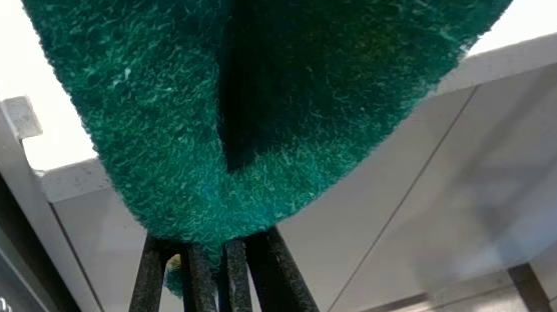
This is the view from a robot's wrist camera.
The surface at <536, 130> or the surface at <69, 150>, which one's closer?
The surface at <69, 150>
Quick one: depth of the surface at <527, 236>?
97.2cm
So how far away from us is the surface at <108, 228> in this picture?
48.6cm
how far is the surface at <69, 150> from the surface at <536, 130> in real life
46.2cm
